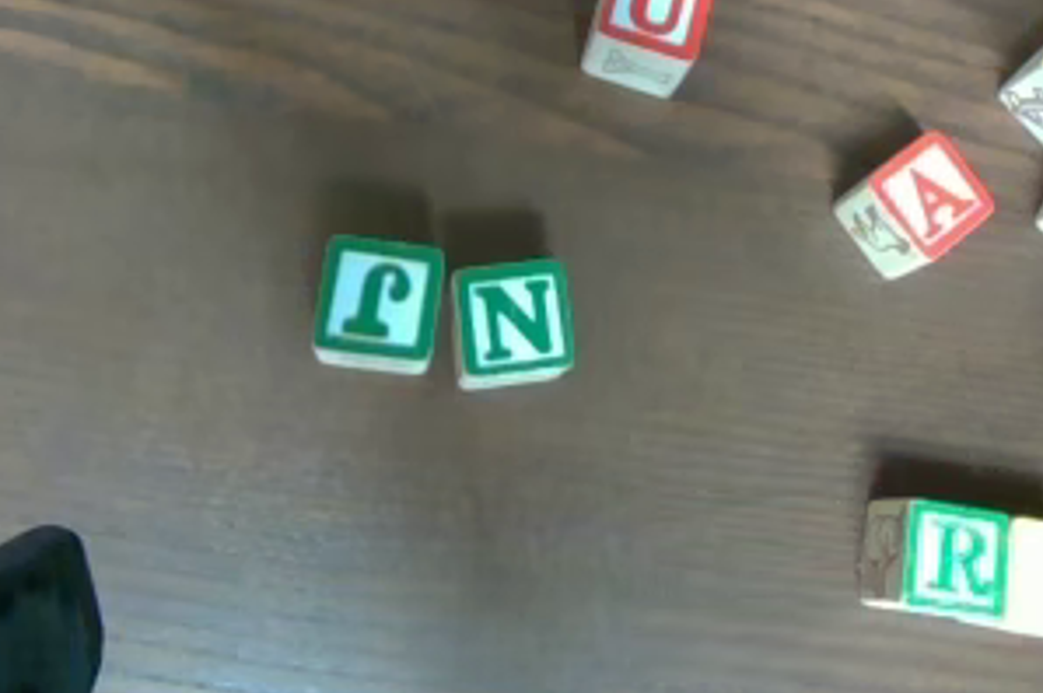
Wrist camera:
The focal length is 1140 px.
Question: gripper aperture needed for the red-lettered cube at (922, 204)?
Answer: 1.5 inches

Question: Camera-to-red-lettered cube at (922, 204) range?
Answer: 13.1 inches

